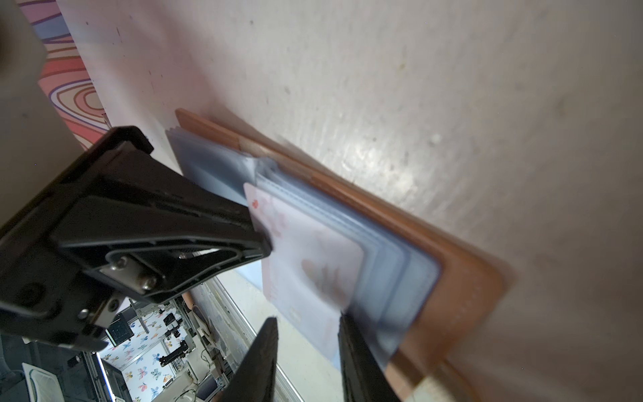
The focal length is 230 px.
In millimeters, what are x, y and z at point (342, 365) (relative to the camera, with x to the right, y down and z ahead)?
(12, 59, 86)

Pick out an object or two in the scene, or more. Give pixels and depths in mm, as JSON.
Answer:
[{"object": "card holder", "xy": [462, 279], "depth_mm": 60}]

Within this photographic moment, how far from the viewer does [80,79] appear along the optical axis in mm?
458

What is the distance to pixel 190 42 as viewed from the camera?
0.10 metres

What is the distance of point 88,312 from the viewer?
11.9 centimetres

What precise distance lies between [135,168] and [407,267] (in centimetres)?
12.9

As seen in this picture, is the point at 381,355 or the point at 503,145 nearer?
the point at 503,145

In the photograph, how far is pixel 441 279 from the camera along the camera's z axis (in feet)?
0.21

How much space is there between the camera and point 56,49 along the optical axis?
417 mm

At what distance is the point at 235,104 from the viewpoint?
10.0 centimetres

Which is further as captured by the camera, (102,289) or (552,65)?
(102,289)

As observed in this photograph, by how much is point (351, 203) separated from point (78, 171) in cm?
13.3

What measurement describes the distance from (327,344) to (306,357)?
0.06m

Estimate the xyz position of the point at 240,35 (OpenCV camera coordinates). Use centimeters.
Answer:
(-2.4, -5.3, 7.7)

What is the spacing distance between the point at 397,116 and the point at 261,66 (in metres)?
0.05

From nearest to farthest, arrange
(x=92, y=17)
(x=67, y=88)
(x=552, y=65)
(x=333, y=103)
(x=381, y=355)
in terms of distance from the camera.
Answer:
(x=552, y=65) < (x=333, y=103) < (x=381, y=355) < (x=92, y=17) < (x=67, y=88)

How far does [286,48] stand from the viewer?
0.216 ft

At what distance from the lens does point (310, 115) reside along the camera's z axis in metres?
0.07
